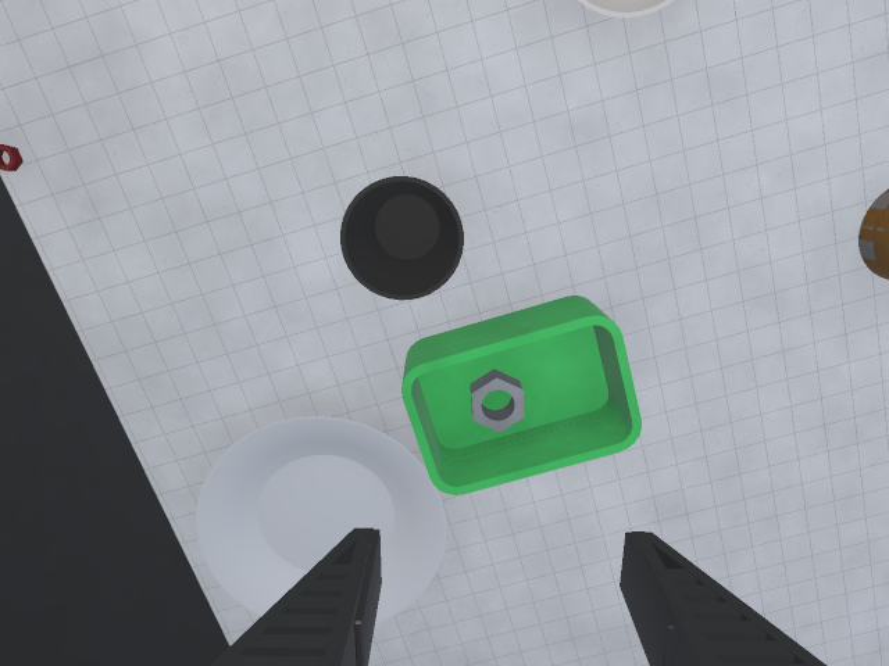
- How deep is the nut at (503, 414) relative to the fingertips, in the gripper's pointing direction, in centimeters? Round it. Leave out the unit.
= 32
- With respect to the gripper, is the cup at (402, 237) located on the left or on the right?
= left
- Give me the side offset to the spot at (657, 453), measured from the fingertips. Measure in centimeters. Round it.
= 16 to the right
